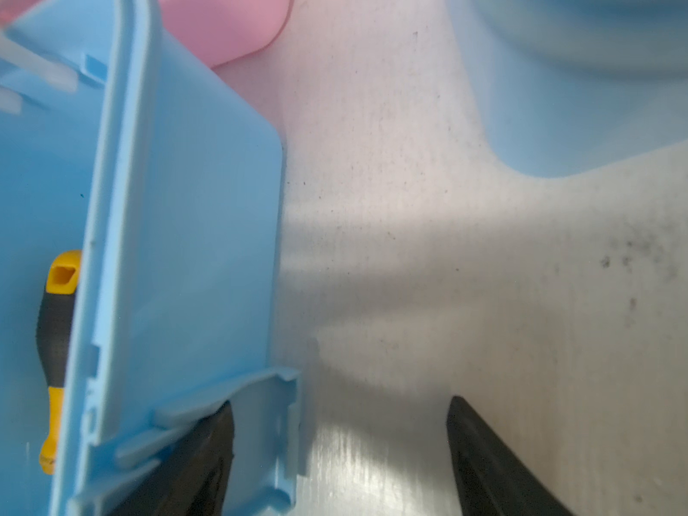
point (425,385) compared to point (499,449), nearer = point (499,449)
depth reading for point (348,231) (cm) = 11.9
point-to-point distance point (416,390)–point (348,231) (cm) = 6.1
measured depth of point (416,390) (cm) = 10.6
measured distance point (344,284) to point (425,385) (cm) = 4.5
